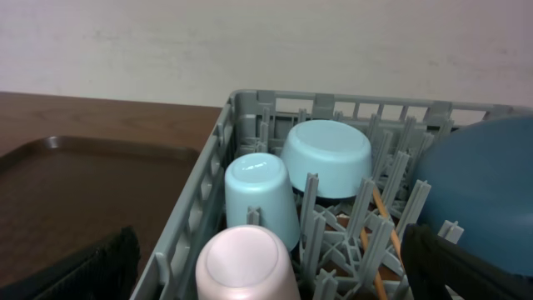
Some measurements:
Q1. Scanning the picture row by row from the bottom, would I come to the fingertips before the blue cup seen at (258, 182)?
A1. Yes.

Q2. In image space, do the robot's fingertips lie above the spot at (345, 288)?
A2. Yes.

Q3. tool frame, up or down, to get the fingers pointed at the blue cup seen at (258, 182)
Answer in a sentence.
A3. In the tool frame, pointing straight at the blue cup seen at (258, 182) requires the gripper to move down.

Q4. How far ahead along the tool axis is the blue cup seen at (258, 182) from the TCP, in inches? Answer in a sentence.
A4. Along where the gripper points, the separation between its tips and the blue cup seen at (258, 182) is 4.8 inches.

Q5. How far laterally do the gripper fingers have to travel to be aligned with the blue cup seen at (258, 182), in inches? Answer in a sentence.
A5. Compared with the fingertips, the blue cup seen at (258, 182) sits off to the side by 0.2 inches to the left.

